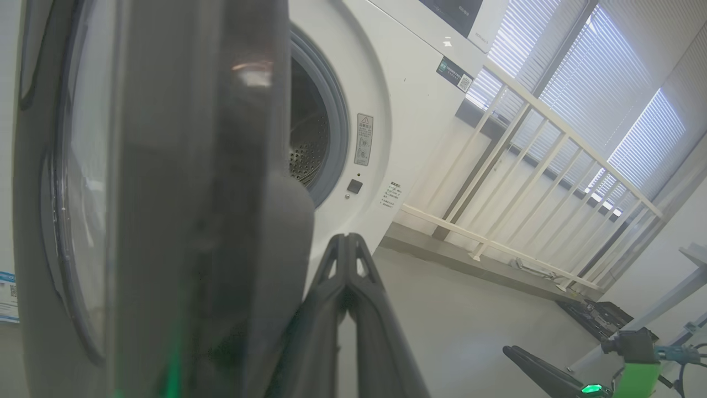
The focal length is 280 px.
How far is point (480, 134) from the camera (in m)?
1.39
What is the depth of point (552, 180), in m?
1.58
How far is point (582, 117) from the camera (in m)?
1.48
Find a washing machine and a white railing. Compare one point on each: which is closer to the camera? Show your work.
Washing machine: pixel (342, 181), depth: about 45.3 cm
White railing: pixel (580, 232), depth: about 182.1 cm
Comparison: 45.3 < 182.1
Closer: washing machine
